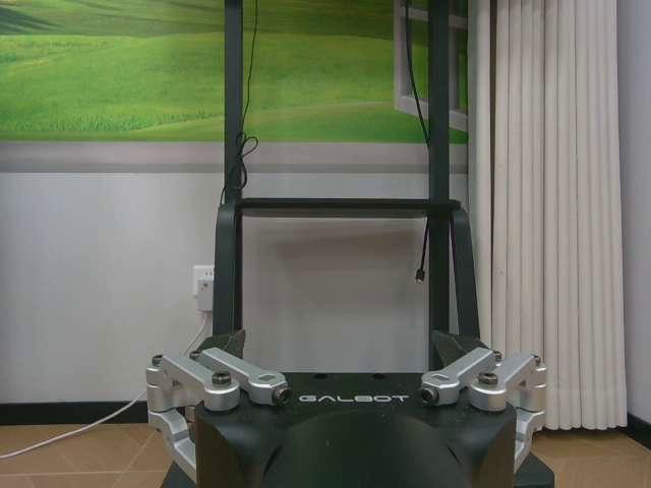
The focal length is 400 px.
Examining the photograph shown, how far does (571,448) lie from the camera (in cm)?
96.8

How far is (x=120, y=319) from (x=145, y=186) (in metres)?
0.374

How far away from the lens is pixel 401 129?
1.124 m

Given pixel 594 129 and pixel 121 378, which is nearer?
pixel 594 129

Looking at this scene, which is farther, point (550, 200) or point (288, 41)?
point (288, 41)

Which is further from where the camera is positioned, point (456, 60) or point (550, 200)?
point (456, 60)

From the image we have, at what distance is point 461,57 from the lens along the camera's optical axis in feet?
3.681

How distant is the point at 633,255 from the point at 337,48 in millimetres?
958

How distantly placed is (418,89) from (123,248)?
0.930m

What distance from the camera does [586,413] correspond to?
1.006 m

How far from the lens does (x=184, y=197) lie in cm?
109.6

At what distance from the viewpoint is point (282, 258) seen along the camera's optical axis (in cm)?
111.2

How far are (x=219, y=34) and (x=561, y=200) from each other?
101.3cm

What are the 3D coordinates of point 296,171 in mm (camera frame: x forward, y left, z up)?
(1112, 67, 210)

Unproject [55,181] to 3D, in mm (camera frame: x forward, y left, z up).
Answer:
(1077, 723, 178)

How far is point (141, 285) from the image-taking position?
3.590 feet

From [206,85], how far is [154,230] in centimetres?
42.4

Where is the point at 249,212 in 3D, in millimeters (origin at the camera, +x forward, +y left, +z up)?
(913, 162, 77)

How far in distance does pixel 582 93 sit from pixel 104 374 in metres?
1.466

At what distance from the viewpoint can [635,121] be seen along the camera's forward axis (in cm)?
99.8

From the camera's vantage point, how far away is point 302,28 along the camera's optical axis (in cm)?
110.3
